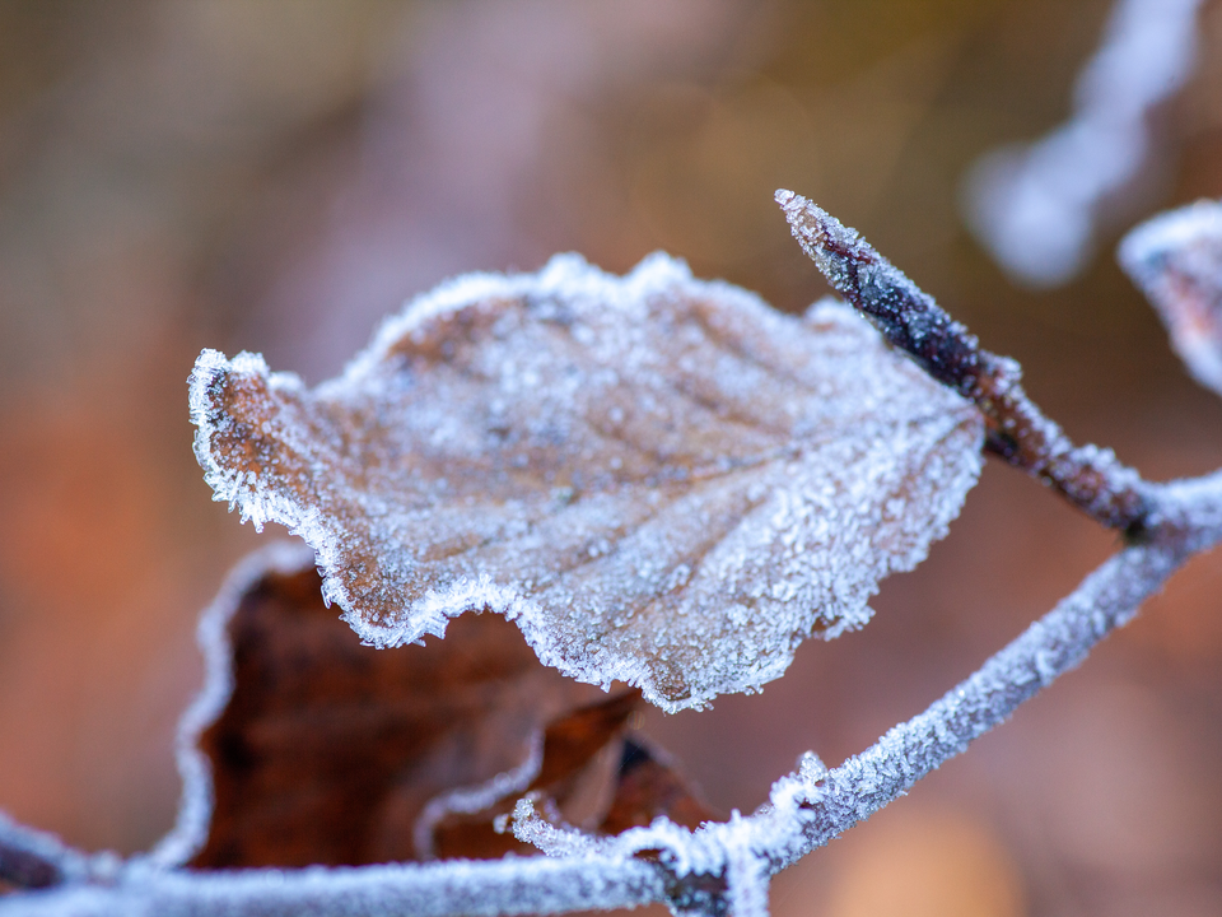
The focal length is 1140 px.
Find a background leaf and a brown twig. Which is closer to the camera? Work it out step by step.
Background leaf: at (399, 739), depth: about 9.8 cm
Brown twig: at (968, 372), depth: about 6.3 cm
Depths: 6.3 < 9.8
Closer: brown twig
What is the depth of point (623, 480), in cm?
7.0
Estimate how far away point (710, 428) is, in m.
0.072
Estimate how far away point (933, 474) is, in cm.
6.9
